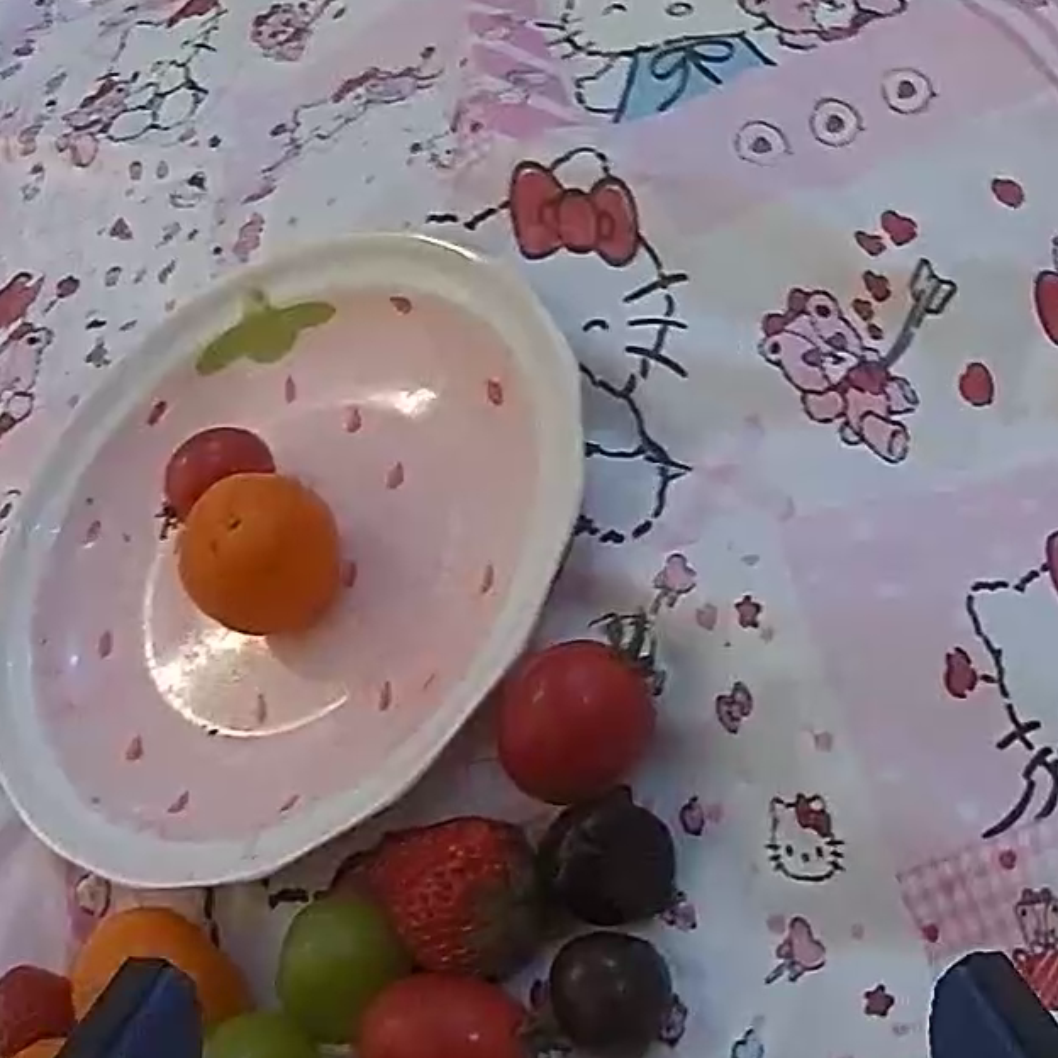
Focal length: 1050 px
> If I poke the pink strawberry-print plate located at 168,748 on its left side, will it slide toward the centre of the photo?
yes
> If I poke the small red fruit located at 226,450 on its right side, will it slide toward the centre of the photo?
no
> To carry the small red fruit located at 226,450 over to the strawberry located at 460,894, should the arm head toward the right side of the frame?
yes
